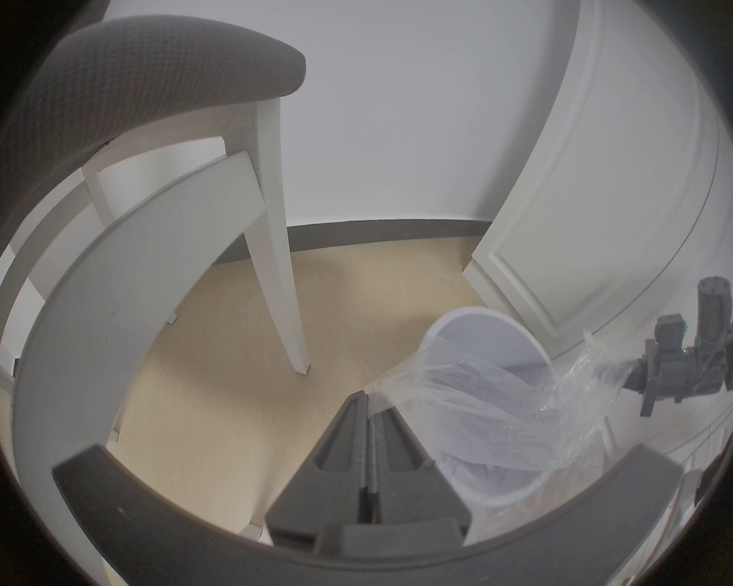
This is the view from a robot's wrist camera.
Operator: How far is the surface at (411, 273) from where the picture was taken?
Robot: 620 millimeters
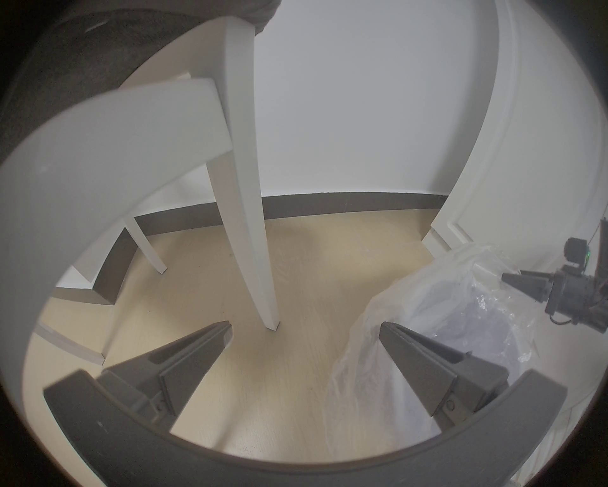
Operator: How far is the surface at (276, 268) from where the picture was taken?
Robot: 438 millimeters
